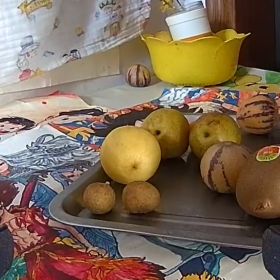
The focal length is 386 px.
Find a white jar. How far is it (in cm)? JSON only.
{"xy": [187, 20], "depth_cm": 70.3}
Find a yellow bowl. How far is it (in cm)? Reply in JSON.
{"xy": [192, 60], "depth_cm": 69.6}
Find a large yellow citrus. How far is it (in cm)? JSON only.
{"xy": [131, 155], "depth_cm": 33.7}
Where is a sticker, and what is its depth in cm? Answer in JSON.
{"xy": [268, 154], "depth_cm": 27.0}
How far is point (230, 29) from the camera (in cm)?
81.3
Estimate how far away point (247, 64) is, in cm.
89.9
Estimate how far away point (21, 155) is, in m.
0.438
